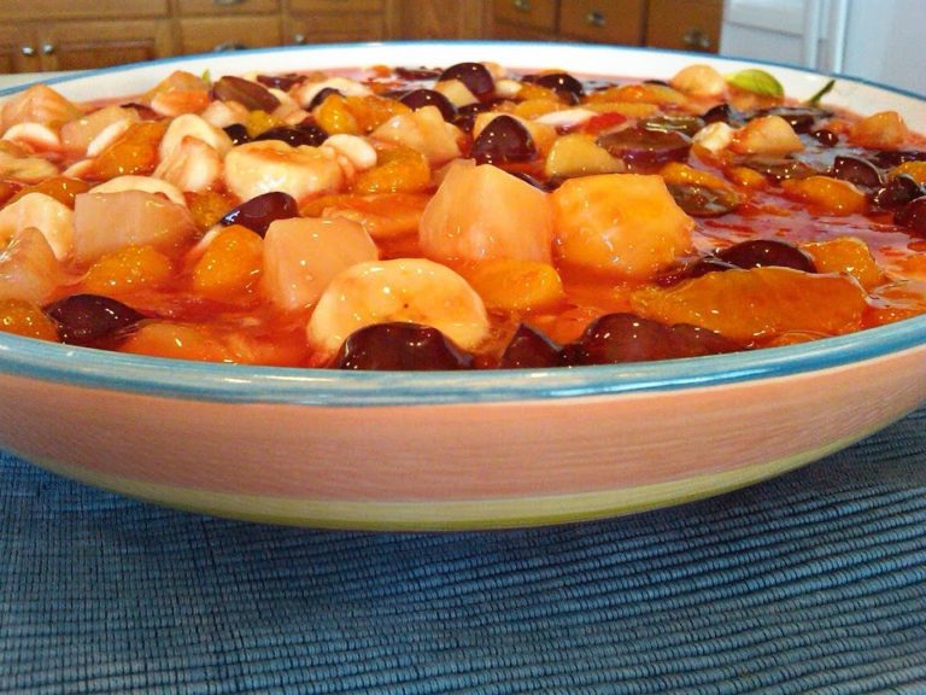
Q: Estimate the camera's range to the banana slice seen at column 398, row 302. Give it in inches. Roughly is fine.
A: Maybe 10 in.
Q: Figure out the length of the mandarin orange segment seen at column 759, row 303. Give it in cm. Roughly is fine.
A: I'd say 4 cm.
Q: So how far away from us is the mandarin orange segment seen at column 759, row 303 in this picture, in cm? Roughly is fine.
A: I'd say 26 cm.
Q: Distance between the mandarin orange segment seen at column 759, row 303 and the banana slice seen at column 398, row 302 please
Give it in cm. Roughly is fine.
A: Best guess: 6 cm.
